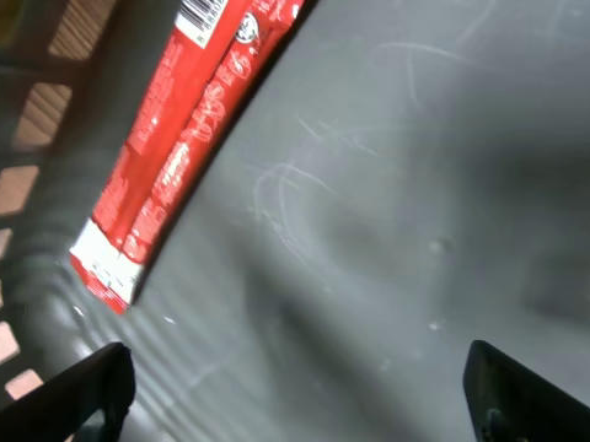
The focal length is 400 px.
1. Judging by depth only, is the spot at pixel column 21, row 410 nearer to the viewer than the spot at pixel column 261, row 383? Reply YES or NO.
YES
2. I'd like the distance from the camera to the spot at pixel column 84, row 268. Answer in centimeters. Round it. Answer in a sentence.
The z-distance from the camera to the spot at pixel column 84, row 268 is 17 cm.
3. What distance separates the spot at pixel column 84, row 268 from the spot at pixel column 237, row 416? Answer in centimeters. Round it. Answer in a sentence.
Measured point to point, the spot at pixel column 84, row 268 and the spot at pixel column 237, row 416 are 9 cm apart.
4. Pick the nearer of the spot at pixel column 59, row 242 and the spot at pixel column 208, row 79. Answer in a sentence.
Comparing the spot at pixel column 59, row 242 and the spot at pixel column 208, row 79, the smaller distance from the camera belongs to the spot at pixel column 208, row 79.
